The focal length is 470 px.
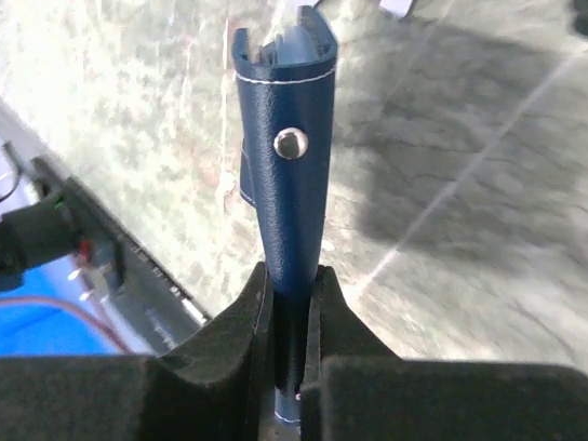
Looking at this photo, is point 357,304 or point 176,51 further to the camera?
point 176,51

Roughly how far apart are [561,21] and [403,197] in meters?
0.082

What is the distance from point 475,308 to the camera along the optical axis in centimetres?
17.8

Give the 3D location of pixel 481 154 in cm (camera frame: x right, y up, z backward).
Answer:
(6.3, 2.2, -15.3)

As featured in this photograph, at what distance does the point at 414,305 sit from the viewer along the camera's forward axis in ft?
0.660

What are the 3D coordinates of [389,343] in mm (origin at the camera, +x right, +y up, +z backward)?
(46, -58, -221)

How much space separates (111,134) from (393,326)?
0.917 ft

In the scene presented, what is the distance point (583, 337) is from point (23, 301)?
69.1 centimetres

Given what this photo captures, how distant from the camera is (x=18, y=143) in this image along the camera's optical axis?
1.983 ft

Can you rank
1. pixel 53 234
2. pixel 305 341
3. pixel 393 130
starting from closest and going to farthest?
1. pixel 305 341
2. pixel 393 130
3. pixel 53 234

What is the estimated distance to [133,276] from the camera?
18.21 inches

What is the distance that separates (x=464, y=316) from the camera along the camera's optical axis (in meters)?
0.183

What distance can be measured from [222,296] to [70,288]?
40.5cm

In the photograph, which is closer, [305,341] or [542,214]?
[305,341]

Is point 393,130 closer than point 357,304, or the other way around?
point 393,130

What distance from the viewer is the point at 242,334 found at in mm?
88

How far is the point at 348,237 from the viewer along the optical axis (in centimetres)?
21.7

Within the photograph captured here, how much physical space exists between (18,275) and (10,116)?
0.835 ft

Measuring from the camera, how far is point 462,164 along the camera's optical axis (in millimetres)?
160

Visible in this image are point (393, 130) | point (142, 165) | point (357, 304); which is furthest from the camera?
point (142, 165)

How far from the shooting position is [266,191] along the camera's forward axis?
10.1 centimetres

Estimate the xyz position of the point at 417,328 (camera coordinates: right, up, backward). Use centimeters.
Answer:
(5.5, -4.7, -20.5)

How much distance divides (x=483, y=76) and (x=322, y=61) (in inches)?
3.24
